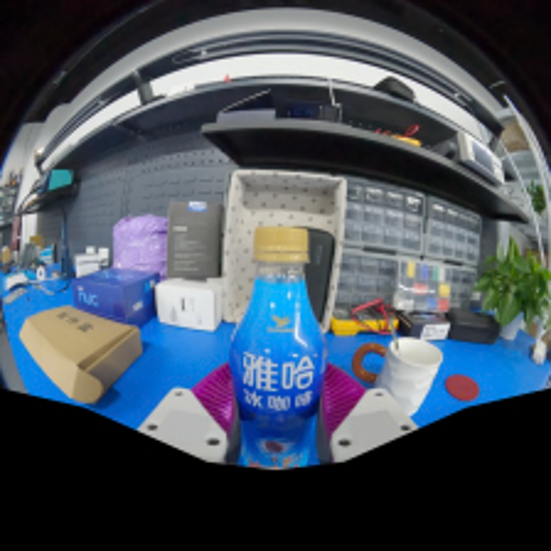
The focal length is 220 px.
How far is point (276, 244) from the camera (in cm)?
9.8
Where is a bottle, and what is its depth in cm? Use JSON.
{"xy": [279, 352], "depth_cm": 9.2}
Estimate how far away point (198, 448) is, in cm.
5.2
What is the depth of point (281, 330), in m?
0.095
